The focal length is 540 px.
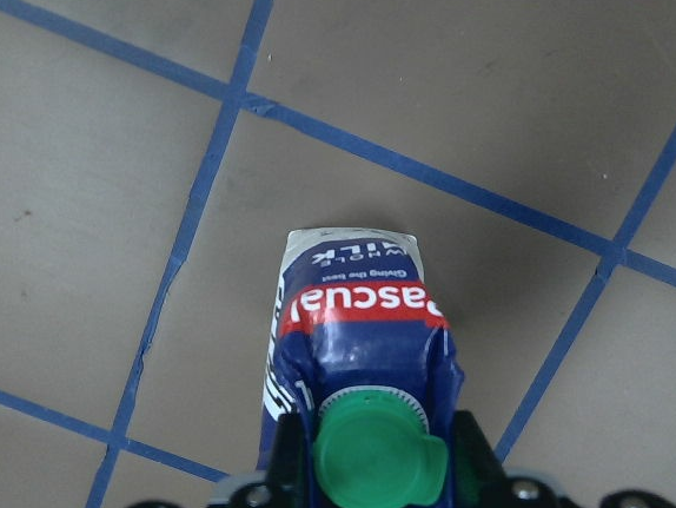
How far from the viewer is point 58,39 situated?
29.7cm

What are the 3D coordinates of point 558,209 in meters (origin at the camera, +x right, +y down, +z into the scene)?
(0.128, -0.026, 0.314)

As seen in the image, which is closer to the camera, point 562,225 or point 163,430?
point 562,225

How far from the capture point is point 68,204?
1.062ft

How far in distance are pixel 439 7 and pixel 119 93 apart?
0.182 metres

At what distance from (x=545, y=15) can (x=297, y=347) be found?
234mm

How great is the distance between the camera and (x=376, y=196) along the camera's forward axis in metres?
0.316

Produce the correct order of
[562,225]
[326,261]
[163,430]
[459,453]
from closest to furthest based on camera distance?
[459,453], [326,261], [562,225], [163,430]

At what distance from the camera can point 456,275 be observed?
1.075 ft

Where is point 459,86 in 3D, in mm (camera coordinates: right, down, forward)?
(67, -92, 297)

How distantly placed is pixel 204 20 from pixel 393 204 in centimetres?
14.5

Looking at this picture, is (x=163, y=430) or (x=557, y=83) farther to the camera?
(x=163, y=430)

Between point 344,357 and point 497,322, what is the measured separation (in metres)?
0.207

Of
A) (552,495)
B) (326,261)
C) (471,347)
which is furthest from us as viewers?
(471,347)

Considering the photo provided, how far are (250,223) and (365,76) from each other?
107 millimetres

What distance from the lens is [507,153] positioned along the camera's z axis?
306 mm

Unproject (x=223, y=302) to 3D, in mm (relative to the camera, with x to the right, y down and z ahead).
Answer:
(-71, 30, 338)

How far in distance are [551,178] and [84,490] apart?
0.371 metres

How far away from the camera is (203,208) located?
1.054 ft

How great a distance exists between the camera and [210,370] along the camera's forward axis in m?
0.351

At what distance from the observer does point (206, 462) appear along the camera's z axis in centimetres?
37.1

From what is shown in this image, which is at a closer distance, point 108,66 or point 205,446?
point 108,66

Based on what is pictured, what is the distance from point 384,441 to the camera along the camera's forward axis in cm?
14.2
